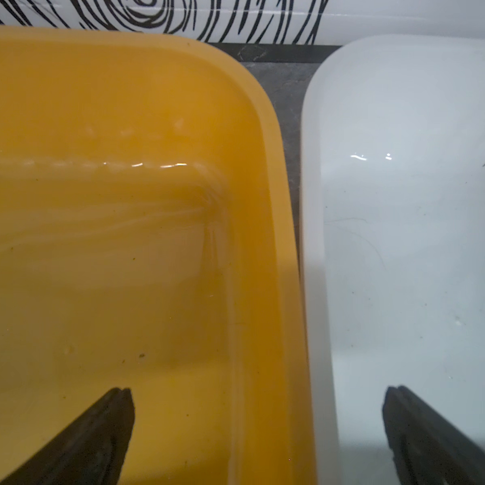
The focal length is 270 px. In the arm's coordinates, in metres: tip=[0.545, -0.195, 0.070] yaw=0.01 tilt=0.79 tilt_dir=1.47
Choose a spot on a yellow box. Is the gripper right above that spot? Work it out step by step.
Yellow box: pixel (38, 84)
Going straight down, the gripper lands at: (246, 377)
Error right in the image ≈ -0.102 m
Error up in the image ≈ 0.126 m
Image right, in the arm's axes = (cos(yaw), sin(yaw)) = (cos(0.01), sin(0.01)) = (1.000, 0.010)
Image up, in the arm's axes = (-sin(yaw), cos(yaw)) = (-0.010, 1.000)
Move = error right × image right + error up × image up = -0.102 × (1.000, 0.010) + 0.126 × (-0.010, 1.000) = (-0.103, 0.125) m
Target = tip + move = (0.545, -0.195) + (-0.103, 0.125) = (0.442, -0.070) m
Distance to move = √((-0.103)² + 0.125²) = 0.162 m
Lined up (within 0.02 m)? 0.162 ≥ 0.02, so no
